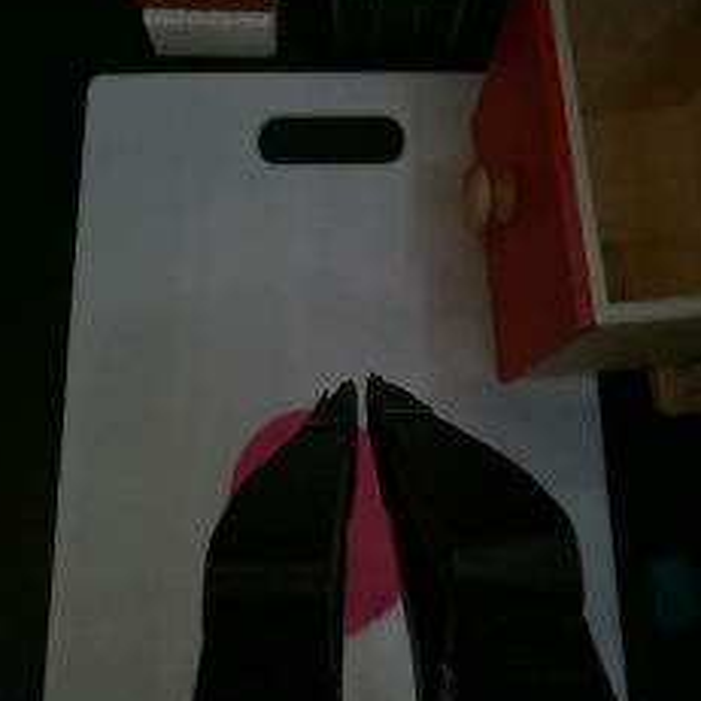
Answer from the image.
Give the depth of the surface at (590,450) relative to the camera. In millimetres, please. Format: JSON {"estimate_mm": 251}
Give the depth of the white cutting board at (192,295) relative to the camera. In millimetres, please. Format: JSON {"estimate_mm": 255}
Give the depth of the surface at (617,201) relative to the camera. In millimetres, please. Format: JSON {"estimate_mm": 267}
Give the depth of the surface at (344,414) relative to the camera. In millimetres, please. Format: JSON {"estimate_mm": 116}
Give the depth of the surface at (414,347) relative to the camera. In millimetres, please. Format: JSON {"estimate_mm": 256}
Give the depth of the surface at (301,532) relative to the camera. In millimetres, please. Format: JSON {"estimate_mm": 76}
